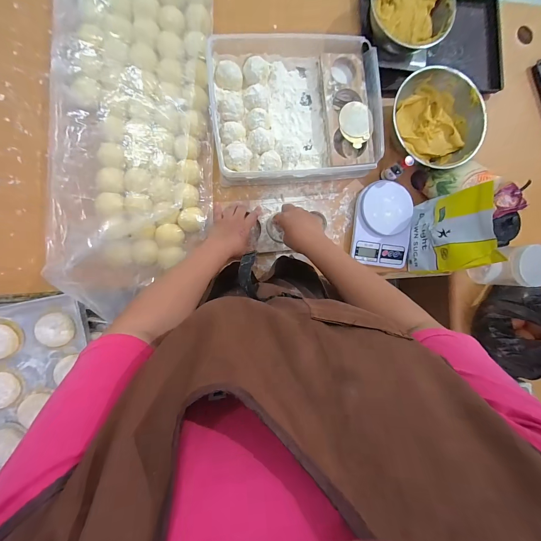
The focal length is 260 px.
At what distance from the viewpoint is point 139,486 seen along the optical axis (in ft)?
0.474

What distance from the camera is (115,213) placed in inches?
20.72

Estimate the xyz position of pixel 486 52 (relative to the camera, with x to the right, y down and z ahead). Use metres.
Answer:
(0.560, -0.564, 0.683)

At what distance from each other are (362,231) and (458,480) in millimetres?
522

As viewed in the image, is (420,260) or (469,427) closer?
(469,427)

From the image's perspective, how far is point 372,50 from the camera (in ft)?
1.905

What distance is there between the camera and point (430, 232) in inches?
22.58

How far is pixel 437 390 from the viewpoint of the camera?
188 mm

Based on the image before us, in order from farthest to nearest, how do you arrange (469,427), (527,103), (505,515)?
(527,103) → (469,427) → (505,515)

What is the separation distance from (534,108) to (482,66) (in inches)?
7.77

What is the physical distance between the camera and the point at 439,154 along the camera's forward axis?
0.625 meters

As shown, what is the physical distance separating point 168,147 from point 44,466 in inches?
20.86

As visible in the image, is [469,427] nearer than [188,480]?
No

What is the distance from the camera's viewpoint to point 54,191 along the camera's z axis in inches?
20.48

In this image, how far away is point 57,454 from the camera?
180 mm

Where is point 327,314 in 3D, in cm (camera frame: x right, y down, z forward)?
(5.3, 4.1, 24.6)

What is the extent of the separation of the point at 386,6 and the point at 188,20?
43.6 centimetres

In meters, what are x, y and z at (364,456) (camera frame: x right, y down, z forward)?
(0.058, 0.116, 0.164)

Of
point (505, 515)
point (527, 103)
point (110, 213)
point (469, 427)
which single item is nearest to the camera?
point (505, 515)

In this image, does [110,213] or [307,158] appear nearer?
[110,213]

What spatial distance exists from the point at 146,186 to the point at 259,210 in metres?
0.237

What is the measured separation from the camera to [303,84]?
615mm

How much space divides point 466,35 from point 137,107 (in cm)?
83.7
